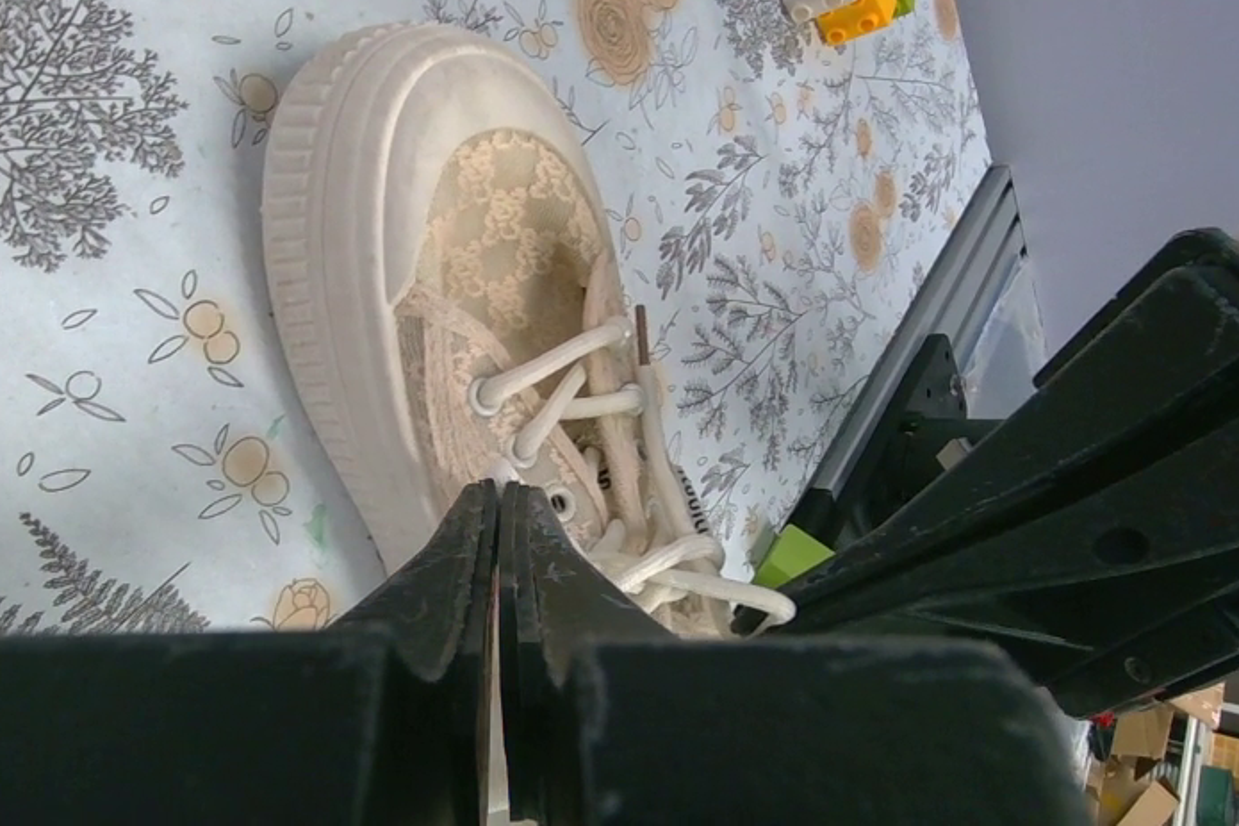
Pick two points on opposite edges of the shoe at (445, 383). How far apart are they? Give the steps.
Physical size: about 9.0 cm
Edges: (322, 440), (623, 301)
Size in pixels = sqrt((623 - 322)^2 + (440 - 301)^2) = 332 px
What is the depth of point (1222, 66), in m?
0.49
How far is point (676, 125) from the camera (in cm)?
31.7
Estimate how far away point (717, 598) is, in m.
0.19
